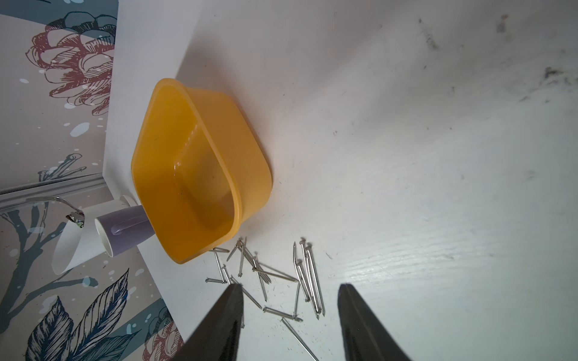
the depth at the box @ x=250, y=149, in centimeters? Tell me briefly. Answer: Measured from the camera, the box @ x=250, y=149 is 21.2 cm away.
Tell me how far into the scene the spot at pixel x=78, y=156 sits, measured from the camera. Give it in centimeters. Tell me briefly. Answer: In this image, the depth of the spot at pixel x=78, y=156 is roughly 59.7 cm.
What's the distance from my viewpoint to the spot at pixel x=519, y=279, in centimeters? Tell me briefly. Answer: The camera is separated from the spot at pixel x=519, y=279 by 13.3 cm.
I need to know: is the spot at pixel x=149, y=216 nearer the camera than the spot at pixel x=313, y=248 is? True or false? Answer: False.
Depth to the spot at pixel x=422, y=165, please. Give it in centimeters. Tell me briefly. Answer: Along the camera's viewing axis, the spot at pixel x=422, y=165 is 14.8 cm out.
